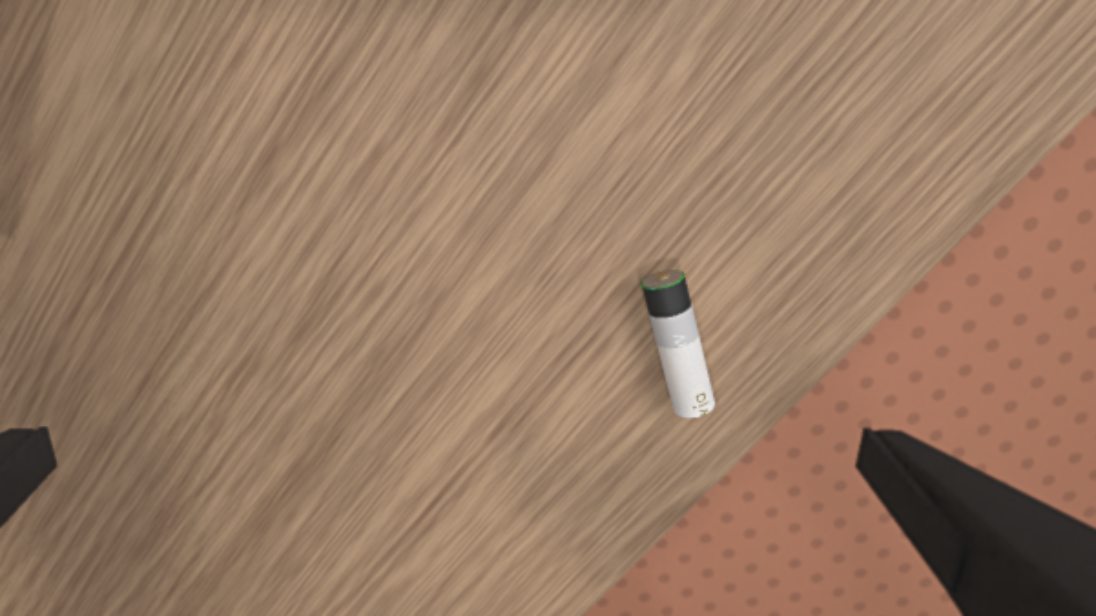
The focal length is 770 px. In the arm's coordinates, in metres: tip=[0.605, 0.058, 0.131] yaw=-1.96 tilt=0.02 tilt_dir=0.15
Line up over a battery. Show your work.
Battery: pixel (679, 343)
Going straight down, the gripper lands at: (488, 181)
Offset right in the image ≈ 0.062 m
Offset up in the image ≈ -0.050 m
Image right, in the arm's axes = (cos(yaw), sin(yaw)) = (cos(-1.96), sin(-1.96)) = (-0.379, -0.925)
Image up, in the arm's axes = (-sin(yaw), cos(yaw)) = (0.925, -0.379)
Move = offset right · image right + offset up · image up = 0.062 · (-0.379, -0.925) + (-0.050) · (0.925, -0.379) = (-0.070, -0.038) m
New position = tip + move = (0.605, 0.058) + (-0.070, -0.038) = (0.535, 0.020) m
Length of the move = √((-0.070)² + (-0.038)²) = 0.080 m
Lined up before moving (within 0.02 m)? 0.080 ≥ 0.02, so no
